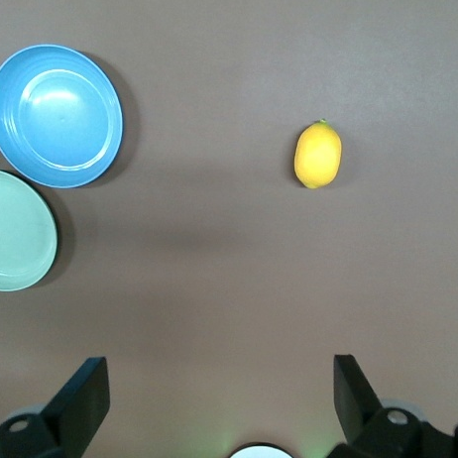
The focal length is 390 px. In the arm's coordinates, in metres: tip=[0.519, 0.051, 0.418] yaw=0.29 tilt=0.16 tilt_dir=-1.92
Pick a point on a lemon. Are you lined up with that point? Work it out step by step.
Lemon: pixel (318, 150)
Where the gripper would land: (264, 193)
Error right in the picture ~ 0.073 m
Error up in the picture ~ 0.066 m
Picture right, in the arm's axes = (cos(yaw), sin(yaw)) = (cos(0.29), sin(0.29)) = (0.958, 0.286)
Picture up, in the arm's axes = (-sin(yaw), cos(yaw)) = (-0.286, 0.958)
Move = error right * picture right + error up * picture up = 0.073 * (0.958, 0.286) + 0.066 * (-0.286, 0.958) = (0.051, 0.084) m
Target = tip + move = (0.519, 0.051) + (0.051, 0.084) = (0.570, 0.135) m
Length of the move = sqrt(0.051**2 + 0.084**2) = 0.098 m
Lined up (within 0.02 m)? 0.098 >= 0.02, so no
